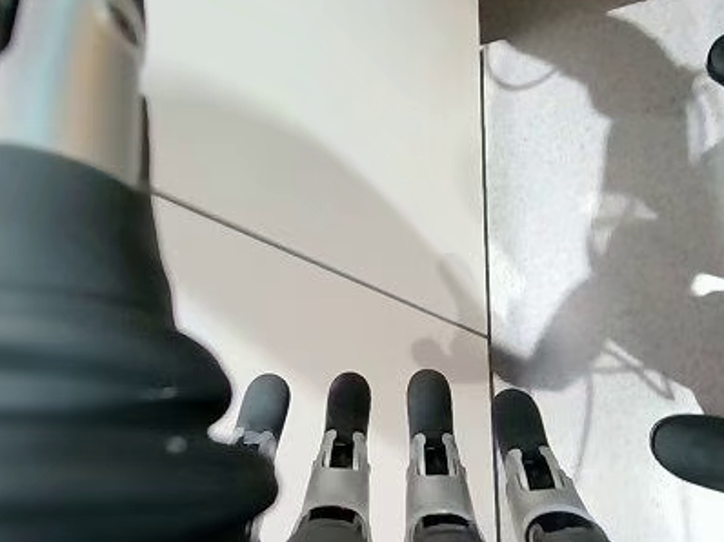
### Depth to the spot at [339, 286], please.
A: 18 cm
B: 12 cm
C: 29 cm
C

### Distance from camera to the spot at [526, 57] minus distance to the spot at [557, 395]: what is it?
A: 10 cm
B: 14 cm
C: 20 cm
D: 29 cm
A

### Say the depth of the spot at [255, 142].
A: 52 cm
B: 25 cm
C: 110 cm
B

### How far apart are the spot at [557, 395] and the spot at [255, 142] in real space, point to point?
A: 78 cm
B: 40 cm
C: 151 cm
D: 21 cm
B

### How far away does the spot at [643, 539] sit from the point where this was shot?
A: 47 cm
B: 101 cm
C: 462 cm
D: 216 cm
A

